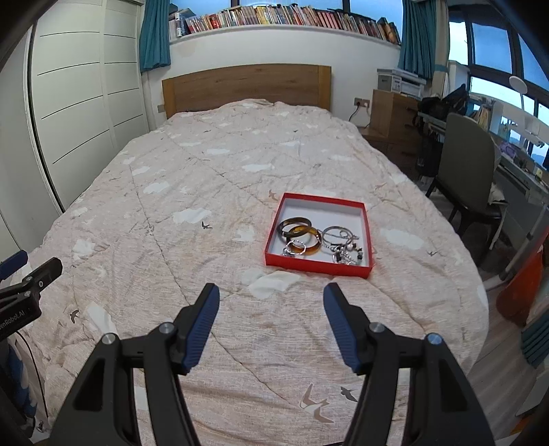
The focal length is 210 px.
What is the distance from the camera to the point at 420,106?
1123 mm

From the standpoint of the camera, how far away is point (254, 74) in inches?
58.20

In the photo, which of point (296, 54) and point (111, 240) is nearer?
point (111, 240)

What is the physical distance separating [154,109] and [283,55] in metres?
1.38

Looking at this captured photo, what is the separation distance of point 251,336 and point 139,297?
24.0cm

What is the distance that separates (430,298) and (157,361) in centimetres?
43.1

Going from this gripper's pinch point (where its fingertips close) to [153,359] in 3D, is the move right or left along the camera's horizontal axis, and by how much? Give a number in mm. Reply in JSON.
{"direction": "left", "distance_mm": 42}

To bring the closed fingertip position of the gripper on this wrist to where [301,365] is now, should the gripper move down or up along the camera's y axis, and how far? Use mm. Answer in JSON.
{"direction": "down", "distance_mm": 154}

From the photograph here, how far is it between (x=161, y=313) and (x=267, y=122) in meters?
1.25

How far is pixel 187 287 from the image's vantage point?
1.184 ft

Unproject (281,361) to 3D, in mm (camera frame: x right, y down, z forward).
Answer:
(14, 185, 258)

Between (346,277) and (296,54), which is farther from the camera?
(296,54)

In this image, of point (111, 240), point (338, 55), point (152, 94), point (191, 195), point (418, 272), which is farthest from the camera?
point (152, 94)

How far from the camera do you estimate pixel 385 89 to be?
4.541 ft

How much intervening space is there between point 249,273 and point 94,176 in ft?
4.82

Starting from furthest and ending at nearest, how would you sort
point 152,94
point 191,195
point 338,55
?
1. point 152,94
2. point 338,55
3. point 191,195

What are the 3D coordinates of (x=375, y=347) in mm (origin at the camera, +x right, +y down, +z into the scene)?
(40, 44, 64)

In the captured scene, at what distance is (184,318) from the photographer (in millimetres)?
81

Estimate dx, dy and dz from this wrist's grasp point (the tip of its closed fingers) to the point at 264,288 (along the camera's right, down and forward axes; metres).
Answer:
(-0.013, 0.062, 0.226)

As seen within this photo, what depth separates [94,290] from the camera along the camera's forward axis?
0.34 metres

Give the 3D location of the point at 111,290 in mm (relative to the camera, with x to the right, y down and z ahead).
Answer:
(-347, 128, 346)

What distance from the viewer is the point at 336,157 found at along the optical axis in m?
0.82

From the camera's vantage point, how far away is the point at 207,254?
0.42 metres

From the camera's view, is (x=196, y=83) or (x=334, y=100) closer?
(x=196, y=83)

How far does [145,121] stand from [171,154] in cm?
136.4

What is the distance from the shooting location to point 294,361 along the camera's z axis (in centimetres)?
25.8

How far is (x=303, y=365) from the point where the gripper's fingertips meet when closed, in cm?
20.2
